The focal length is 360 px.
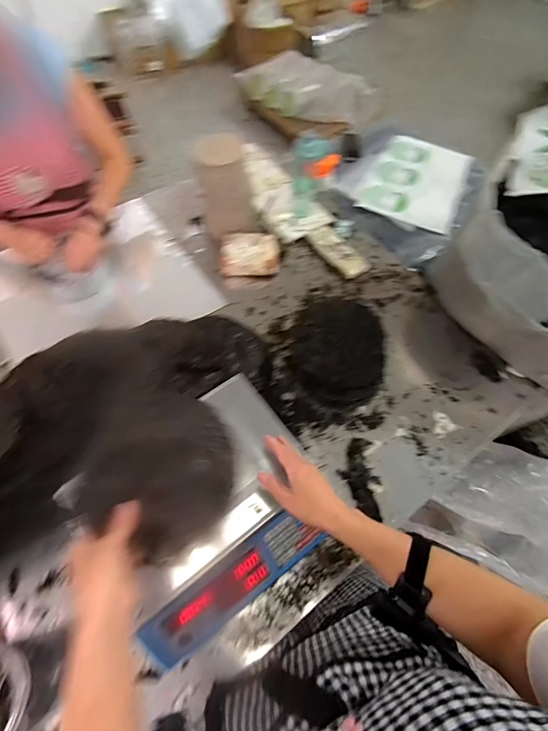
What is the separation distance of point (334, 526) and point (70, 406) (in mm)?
455

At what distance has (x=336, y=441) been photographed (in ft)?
2.67

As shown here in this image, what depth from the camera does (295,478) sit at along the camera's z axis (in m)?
0.49

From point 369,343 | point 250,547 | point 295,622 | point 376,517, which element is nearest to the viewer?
point 250,547

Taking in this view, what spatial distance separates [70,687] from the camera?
0.30 m

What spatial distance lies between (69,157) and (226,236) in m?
0.44

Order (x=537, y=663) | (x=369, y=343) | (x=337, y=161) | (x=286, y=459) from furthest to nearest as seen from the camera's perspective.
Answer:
(x=337, y=161), (x=369, y=343), (x=286, y=459), (x=537, y=663)

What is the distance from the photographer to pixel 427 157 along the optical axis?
5.482 feet

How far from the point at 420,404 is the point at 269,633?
57.1cm

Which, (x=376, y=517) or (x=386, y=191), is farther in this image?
(x=386, y=191)

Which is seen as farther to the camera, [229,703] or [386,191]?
[386,191]

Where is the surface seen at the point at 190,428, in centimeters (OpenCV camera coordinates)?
(-11.9, 8.9, 51.7)

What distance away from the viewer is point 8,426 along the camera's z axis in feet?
1.77

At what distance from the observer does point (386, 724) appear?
0.26 meters

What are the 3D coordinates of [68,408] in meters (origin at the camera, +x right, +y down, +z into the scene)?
(-0.336, 0.070, 0.596)

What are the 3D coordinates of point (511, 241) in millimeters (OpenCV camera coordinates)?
(475, -248, 730)

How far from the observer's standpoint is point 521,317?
78.1 centimetres

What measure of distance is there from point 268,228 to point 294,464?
0.86 meters

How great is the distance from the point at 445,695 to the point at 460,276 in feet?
2.74

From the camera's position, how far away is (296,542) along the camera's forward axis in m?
0.60

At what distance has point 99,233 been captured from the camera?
3.189 feet

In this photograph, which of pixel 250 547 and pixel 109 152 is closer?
pixel 250 547

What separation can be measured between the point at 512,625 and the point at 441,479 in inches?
17.93
